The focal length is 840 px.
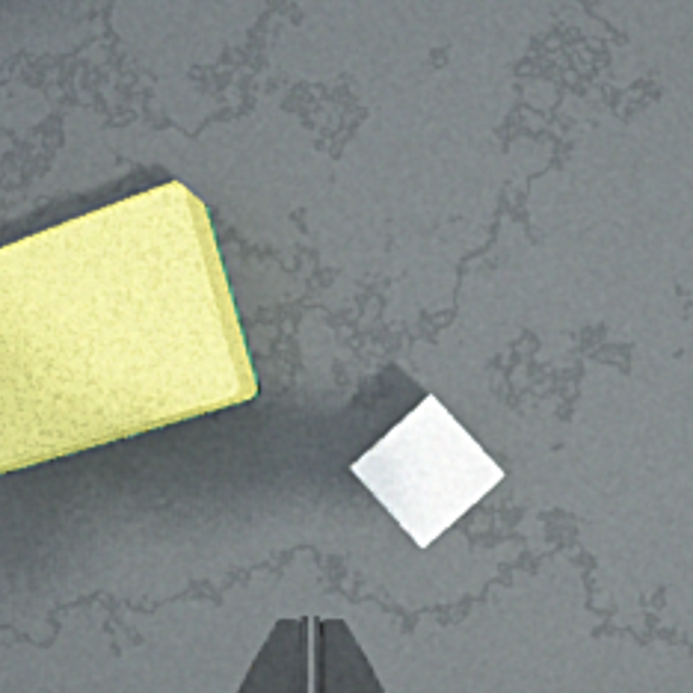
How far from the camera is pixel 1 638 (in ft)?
0.883

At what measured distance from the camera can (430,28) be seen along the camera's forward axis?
0.268m

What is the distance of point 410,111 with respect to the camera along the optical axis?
0.266 m

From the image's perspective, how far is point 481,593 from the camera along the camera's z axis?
250mm

